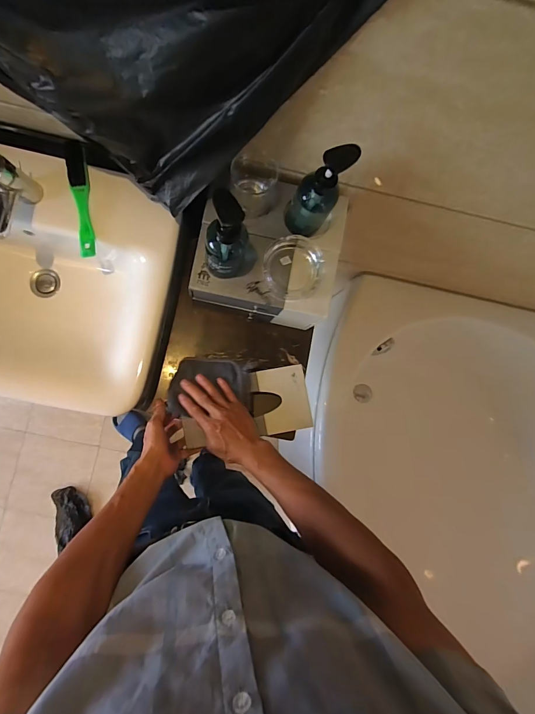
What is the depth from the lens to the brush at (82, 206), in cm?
59.8
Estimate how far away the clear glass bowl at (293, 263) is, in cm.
58.9
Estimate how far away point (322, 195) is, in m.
0.50
